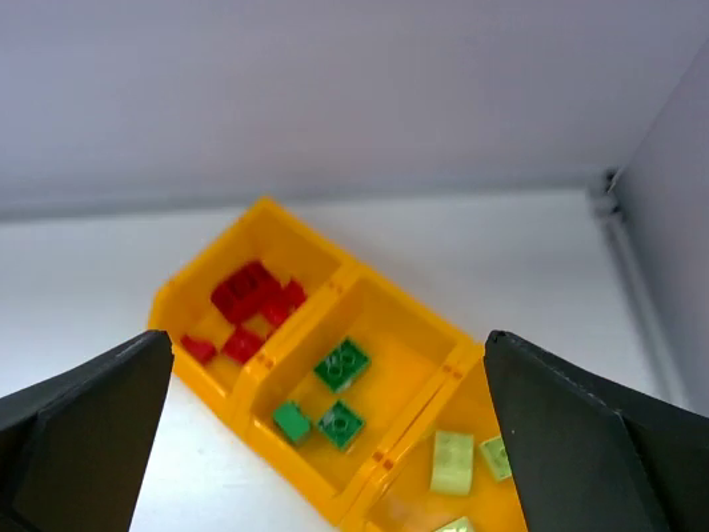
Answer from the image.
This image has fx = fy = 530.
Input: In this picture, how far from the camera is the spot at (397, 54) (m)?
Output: Close to 0.47 m.
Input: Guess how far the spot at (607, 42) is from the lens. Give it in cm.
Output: Roughly 48 cm.
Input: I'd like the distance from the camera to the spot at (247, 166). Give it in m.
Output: 0.58 m from the camera.
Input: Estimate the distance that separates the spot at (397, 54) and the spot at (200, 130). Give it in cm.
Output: roughly 21 cm
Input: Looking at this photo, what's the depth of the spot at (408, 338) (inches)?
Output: Somewhere near 19 in.
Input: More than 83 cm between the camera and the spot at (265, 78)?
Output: Nope
